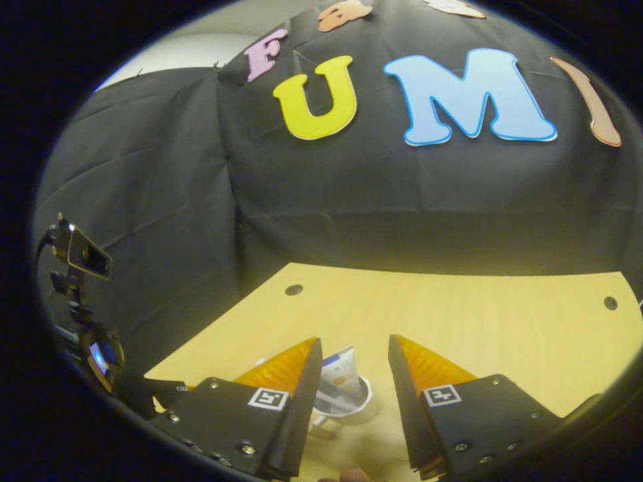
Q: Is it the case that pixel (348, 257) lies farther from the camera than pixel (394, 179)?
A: Yes.
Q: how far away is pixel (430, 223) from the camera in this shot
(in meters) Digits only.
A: 0.50
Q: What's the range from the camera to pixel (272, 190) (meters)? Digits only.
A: 0.81
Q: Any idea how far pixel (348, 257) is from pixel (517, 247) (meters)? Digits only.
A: 0.52
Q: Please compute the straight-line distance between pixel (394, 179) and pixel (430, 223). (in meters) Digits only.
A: 0.16
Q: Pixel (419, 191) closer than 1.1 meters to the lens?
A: Yes.
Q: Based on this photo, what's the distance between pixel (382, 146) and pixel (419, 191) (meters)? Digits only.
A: 0.17
